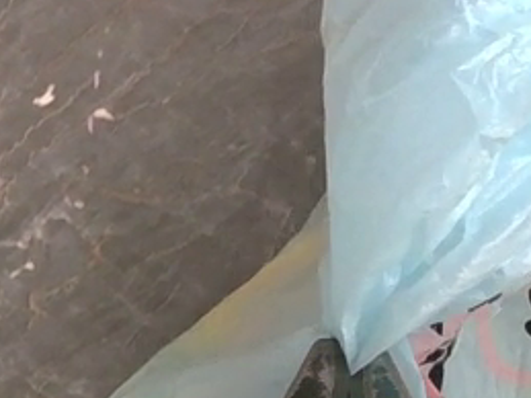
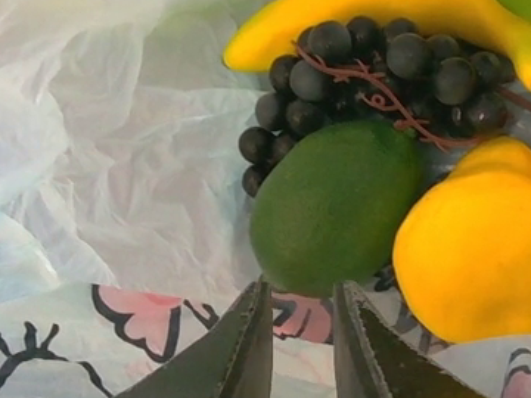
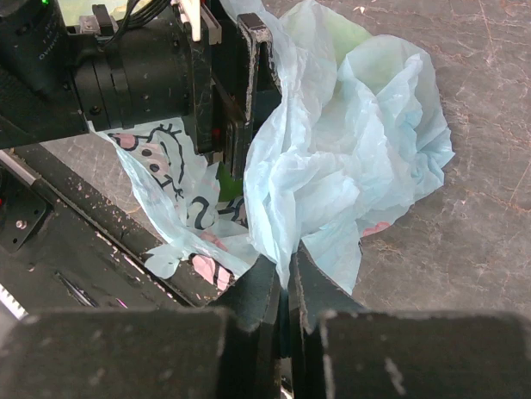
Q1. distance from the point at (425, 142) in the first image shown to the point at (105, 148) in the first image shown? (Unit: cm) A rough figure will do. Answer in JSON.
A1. {"answer_cm": 26}

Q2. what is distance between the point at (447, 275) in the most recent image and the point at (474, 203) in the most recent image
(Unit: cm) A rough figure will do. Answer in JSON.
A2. {"answer_cm": 7}

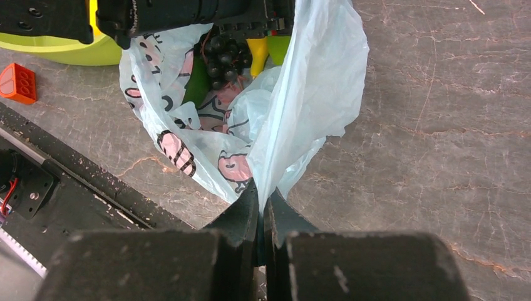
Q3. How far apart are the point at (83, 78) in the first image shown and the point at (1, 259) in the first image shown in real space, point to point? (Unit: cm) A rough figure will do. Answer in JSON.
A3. {"answer_cm": 9}

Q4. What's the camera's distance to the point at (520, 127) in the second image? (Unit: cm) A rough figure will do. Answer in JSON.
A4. {"answer_cm": 26}

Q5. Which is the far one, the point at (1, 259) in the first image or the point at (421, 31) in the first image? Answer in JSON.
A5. {"answer": "point at (1, 259) in the first image"}

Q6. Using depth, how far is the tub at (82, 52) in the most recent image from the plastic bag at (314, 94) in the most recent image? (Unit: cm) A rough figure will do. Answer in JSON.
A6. {"answer_cm": 35}

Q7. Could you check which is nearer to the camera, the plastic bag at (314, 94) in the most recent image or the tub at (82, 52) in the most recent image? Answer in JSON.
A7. {"answer": "plastic bag"}

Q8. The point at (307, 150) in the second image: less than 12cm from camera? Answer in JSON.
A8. {"answer": false}

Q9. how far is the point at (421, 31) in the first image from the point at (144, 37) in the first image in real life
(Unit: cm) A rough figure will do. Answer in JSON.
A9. {"answer_cm": 28}

